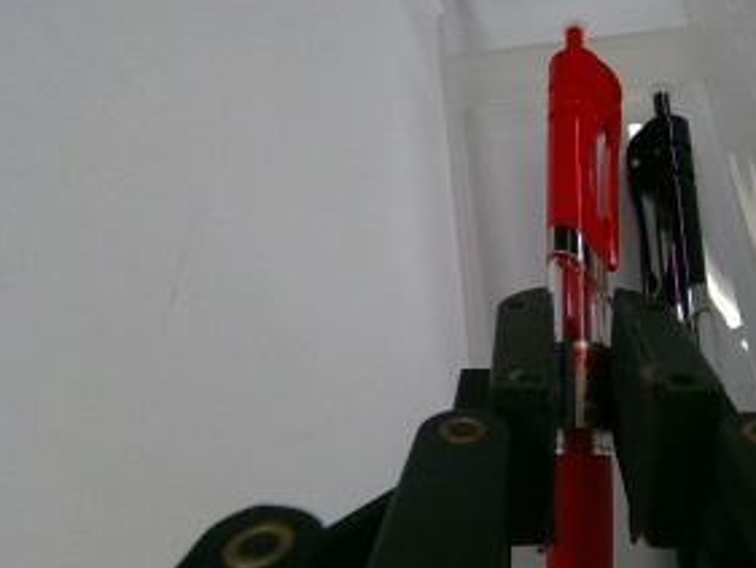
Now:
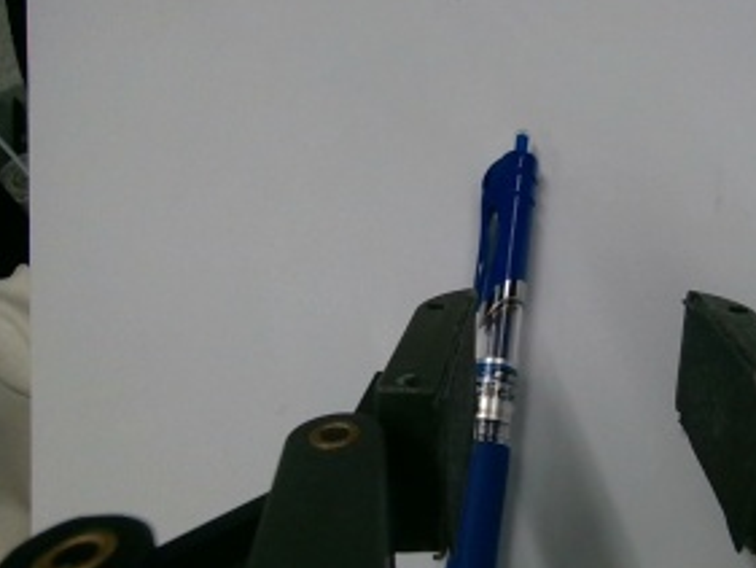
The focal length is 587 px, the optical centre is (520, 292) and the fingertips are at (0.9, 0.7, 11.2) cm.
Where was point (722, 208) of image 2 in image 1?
[175, 305]
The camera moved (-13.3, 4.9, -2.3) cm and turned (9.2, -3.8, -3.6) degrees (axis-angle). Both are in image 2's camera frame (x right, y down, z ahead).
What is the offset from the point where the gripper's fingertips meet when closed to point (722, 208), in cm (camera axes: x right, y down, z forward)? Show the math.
Match in image 1: (175, 305)
Lens distortion: small
Without the rotation = (175, 305) rotated by (-9.2, 3.8, 3.6) degrees = (218, 378)
Shift in x = 218 - 722 = -504 px
Pixels from centre = 218 - 520 = -302 px
Depth = (focal length · move right - pixels from centre · move ahead) / shift = (587 · (-13.3) - (-302) · (-2.3)) / (-504) = (-7807.1 - 694.6) / (-504) = -8501.7 / (-504) = 16.9 cm
Right of the camera = (x - centre x) · depth / focal length = (722 - 520) · 16.9 / 587 = 5.8 cm
Down from the camera = (y - centre y) · depth / focal length = (208 - 292) · 16.9 / 587 = -2.4 cm
From the fingertips = (right, down, depth) - fingertips = (5.8, -2.4, 16.9) - (0.9, 0.7, 11.2) = (4.9, -3.1, 5.7) cm
Between the fingers? no
